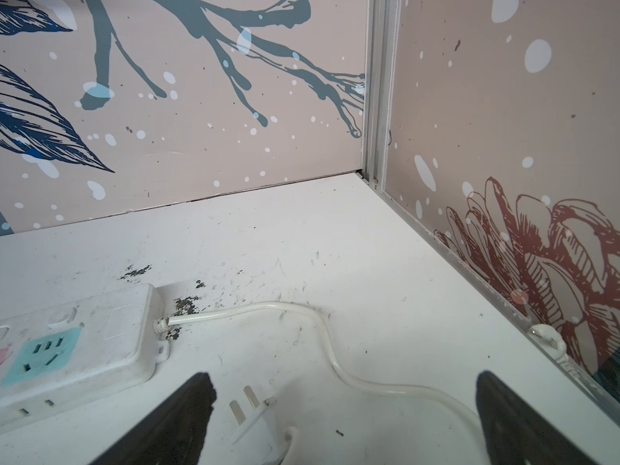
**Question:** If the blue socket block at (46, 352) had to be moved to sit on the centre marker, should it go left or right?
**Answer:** right

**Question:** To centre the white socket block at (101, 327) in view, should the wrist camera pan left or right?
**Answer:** left

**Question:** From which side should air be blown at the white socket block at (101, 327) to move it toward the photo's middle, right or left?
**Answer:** left

